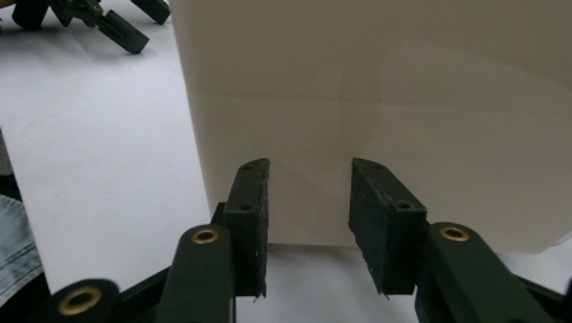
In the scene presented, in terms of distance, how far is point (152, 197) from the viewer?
197 mm

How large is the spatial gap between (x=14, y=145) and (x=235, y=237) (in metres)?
0.235

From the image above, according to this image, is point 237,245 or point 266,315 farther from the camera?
point 266,315

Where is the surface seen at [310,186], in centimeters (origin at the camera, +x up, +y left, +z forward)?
(-1.0, -1.0, 12.3)

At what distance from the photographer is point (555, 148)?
0.330ft

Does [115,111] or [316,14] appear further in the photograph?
[115,111]

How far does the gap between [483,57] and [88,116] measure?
10.56 inches

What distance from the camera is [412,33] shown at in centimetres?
7.8

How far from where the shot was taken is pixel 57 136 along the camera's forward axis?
0.227m

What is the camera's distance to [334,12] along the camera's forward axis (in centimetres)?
7.6

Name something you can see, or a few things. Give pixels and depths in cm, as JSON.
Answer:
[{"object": "box wall", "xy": [411, 98], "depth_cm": 9.0}]

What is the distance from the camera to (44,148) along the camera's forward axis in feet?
0.717

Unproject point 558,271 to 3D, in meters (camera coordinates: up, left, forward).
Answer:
(-0.064, -0.159, 0.180)

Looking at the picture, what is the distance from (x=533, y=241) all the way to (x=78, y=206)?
25.6 centimetres

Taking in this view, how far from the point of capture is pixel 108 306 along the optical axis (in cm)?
5.3

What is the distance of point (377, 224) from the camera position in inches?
3.14

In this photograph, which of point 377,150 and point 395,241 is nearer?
point 395,241

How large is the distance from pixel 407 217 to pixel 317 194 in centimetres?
5.8
